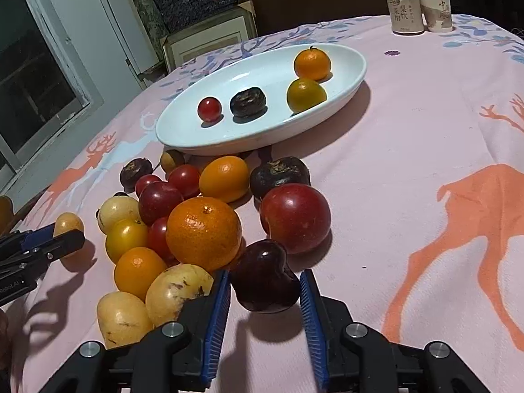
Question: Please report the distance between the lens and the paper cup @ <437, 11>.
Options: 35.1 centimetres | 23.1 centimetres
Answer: 35.1 centimetres

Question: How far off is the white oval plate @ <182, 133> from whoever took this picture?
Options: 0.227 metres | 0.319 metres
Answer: 0.319 metres

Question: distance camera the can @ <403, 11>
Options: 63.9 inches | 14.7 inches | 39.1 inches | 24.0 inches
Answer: 14.7 inches

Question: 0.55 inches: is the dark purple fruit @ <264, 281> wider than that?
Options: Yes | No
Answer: Yes

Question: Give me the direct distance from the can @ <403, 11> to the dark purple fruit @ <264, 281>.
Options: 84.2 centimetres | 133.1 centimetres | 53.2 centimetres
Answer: 53.2 centimetres

